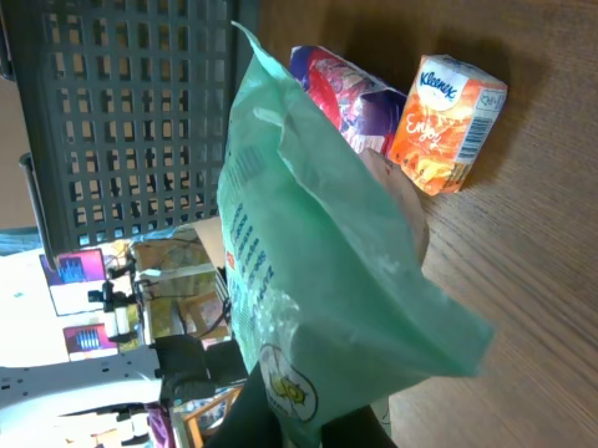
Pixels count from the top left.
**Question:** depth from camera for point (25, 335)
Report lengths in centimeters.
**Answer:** 259.9cm

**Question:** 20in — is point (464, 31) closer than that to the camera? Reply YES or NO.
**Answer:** YES

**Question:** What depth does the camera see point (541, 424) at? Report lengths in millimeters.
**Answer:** 236mm

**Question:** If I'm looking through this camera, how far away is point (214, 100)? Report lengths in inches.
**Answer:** 21.2in

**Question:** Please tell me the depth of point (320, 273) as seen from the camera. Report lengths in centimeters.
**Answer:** 7.2cm

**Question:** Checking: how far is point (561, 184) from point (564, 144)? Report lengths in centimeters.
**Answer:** 2.0cm

